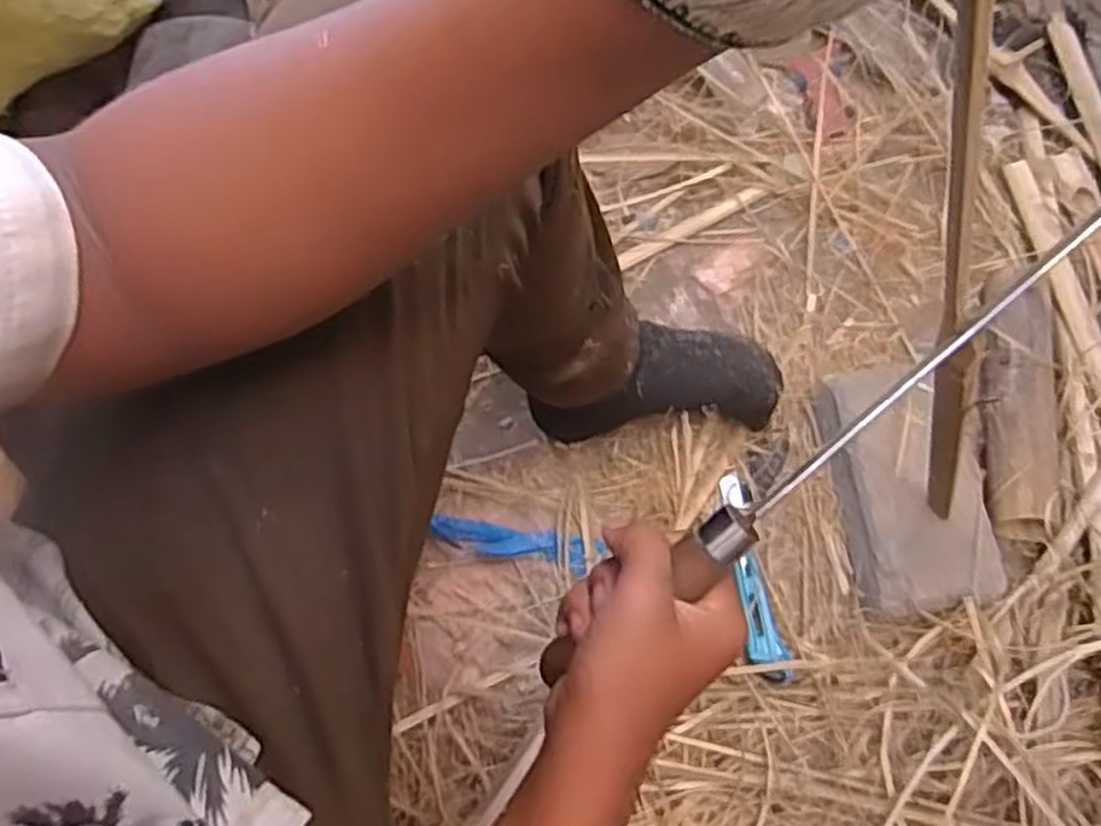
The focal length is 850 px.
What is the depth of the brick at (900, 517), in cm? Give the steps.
Opposite edges: (874, 367), (937, 612)
Physical span: about 21.4 cm
Apparent span = sqrt((937 - 874)^2 + (612 - 367)^2) = 253 px
Depth = focal length * physical span / apparent span = 850 * 21.4 / 253 = 71.9 cm
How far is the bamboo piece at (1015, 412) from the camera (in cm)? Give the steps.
Opposite edges: (1026, 293), (1038, 542)
Physical span: about 21.9 cm
Apparent span = sqrt((1038 - 1026)^2 + (542 - 293)^2) = 249 px
Depth = focal length * physical span / apparent span = 850 * 21.9 / 249 = 74.8 cm
